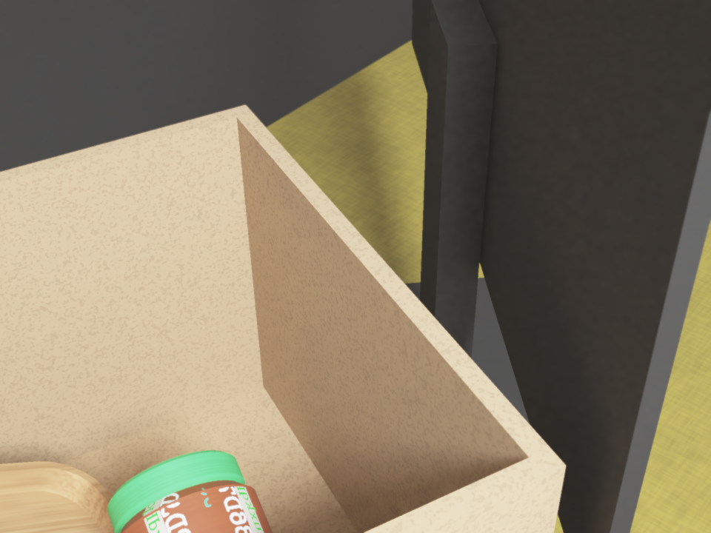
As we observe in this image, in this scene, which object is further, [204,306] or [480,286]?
[480,286]

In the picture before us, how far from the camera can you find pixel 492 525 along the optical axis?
0.385 meters

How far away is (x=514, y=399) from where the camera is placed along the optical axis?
697mm

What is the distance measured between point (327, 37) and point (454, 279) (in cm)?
90.8

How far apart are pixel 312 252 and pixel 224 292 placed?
0.131 metres

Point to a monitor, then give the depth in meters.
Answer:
(568, 216), 0.420 meters

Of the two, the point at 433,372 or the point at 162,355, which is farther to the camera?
the point at 162,355

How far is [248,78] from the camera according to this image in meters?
1.358

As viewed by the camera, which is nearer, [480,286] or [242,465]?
[242,465]

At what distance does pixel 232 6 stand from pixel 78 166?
778 mm

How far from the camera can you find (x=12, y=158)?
111.2 centimetres

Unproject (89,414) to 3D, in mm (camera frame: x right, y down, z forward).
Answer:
(-168, 94, 655)

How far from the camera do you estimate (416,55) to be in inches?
31.80

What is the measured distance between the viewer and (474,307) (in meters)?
0.630

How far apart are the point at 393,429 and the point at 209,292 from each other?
185 millimetres

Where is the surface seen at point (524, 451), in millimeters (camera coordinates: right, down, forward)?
(64, 70, 391)

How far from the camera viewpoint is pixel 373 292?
478 millimetres

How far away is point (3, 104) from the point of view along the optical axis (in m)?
1.075
